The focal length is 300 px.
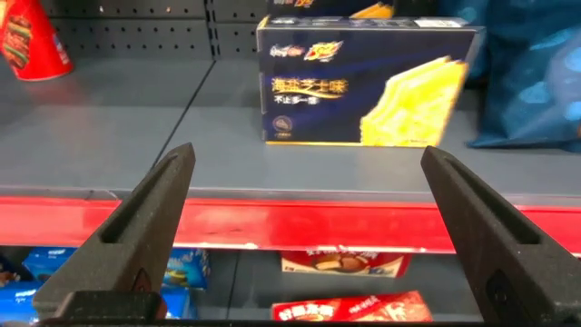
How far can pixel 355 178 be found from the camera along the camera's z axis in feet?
0.814

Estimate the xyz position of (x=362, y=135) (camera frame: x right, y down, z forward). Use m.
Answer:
(0.069, -0.026, 0.277)

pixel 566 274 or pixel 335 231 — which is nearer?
pixel 566 274

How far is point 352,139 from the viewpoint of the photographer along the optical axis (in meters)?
0.281

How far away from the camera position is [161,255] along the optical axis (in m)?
0.090

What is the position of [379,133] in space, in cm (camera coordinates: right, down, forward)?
(8.4, -2.8, 27.4)

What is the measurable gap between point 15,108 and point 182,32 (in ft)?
0.788

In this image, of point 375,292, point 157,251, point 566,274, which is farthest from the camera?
point 375,292

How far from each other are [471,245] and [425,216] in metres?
0.150

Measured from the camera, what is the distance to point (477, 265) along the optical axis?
3.40 inches

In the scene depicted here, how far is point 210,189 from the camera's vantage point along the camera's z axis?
0.239 meters

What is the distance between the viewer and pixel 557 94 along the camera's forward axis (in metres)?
0.240

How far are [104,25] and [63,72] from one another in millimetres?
98

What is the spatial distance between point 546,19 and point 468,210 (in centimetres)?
27.7

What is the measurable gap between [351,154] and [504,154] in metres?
0.139

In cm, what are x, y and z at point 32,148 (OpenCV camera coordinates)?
(-25.2, -1.5, 28.8)

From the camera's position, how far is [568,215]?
0.225m

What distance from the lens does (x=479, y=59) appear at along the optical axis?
0.343 meters

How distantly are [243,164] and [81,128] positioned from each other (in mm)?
195

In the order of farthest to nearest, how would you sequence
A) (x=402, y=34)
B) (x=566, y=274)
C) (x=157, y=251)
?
(x=402, y=34), (x=157, y=251), (x=566, y=274)

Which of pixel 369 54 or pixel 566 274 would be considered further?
pixel 369 54

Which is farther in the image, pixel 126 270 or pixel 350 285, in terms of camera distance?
pixel 350 285

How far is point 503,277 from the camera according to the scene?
0.076 m
